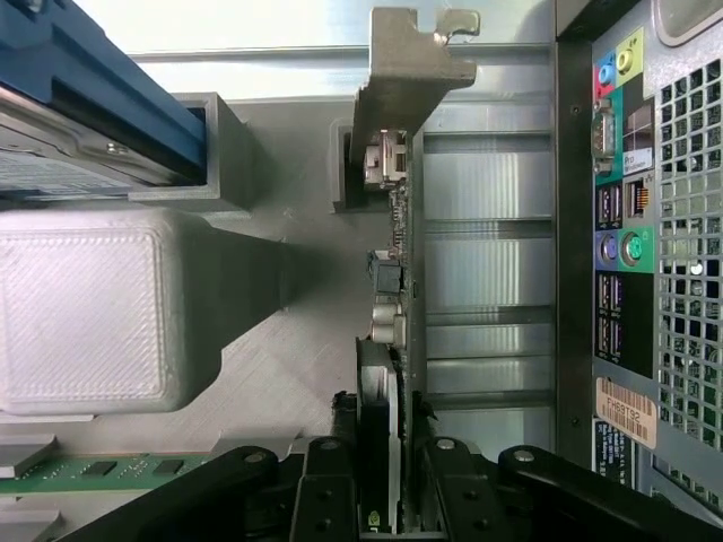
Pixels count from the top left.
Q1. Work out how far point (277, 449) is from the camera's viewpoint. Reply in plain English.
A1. The camera's distance to point (277, 449) comes out to 0.19 metres.

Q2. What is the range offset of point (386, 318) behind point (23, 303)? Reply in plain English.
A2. The difference in camera distance, point (386, 318) minus point (23, 303), is 0.08 metres.

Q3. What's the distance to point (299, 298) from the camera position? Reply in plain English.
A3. Judging by eye, point (299, 298) is 0.20 metres from the camera.

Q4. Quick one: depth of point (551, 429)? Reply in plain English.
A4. Seen from the camera, point (551, 429) lies at a depth of 0.20 metres.

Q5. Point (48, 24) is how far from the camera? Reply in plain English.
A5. Point (48, 24) has a depth from the camera of 0.08 metres.

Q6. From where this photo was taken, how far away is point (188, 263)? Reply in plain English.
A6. Point (188, 263) sits 0.06 metres from the camera.

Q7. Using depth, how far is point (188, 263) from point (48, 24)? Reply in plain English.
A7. In the real scene, point (188, 263) and point (48, 24) are separated by 0.06 metres, point to point.

